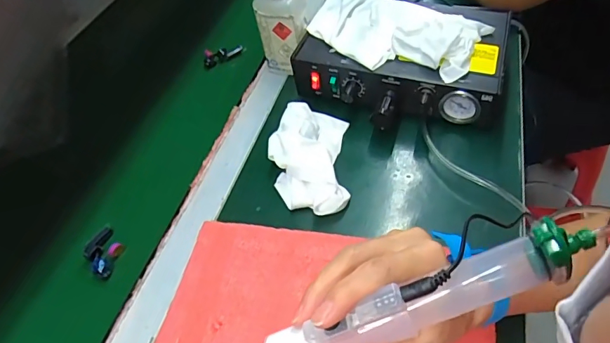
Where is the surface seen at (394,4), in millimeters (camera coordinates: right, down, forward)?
(109, -200, 501)

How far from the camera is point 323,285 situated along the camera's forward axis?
0.24 meters

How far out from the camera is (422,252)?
23.3 cm

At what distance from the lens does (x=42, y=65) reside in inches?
22.52

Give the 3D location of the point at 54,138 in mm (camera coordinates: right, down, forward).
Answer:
(-272, -38, 535)

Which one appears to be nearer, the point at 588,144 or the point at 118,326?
the point at 118,326

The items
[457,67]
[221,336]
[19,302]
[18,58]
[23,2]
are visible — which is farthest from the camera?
[19,302]

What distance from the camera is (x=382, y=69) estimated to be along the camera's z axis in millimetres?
459

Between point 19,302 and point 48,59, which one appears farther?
point 19,302

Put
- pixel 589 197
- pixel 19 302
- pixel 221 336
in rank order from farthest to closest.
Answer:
pixel 589 197, pixel 19 302, pixel 221 336

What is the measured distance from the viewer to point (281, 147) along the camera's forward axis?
445 millimetres

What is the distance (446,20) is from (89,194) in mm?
649

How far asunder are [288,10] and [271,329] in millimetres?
334

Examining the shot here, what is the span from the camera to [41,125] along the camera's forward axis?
1.746 ft

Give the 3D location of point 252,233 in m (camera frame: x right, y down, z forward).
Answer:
(-0.045, 0.056, 0.418)

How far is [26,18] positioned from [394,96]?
0.52 meters

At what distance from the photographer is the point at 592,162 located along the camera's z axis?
3.436 ft

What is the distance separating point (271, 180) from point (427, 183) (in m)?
0.16

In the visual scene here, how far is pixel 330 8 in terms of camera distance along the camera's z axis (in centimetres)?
54.4

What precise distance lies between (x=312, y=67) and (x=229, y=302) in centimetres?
26.0

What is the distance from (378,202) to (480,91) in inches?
6.21

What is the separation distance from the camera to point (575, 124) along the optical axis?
769mm

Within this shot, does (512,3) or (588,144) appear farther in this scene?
(588,144)
